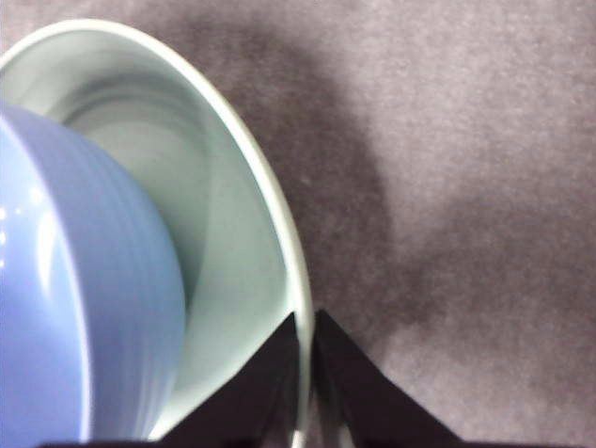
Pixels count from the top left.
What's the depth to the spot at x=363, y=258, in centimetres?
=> 13.3 cm.
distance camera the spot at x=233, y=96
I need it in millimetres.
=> Depth: 160 mm.
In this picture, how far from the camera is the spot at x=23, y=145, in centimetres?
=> That's 10.0 cm.
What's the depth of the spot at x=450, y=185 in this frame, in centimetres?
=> The camera is 12.1 cm from the spot at x=450, y=185.
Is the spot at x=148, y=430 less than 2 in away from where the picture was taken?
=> No
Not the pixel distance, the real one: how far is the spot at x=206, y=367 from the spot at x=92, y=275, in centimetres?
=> Approximately 6.8 cm.
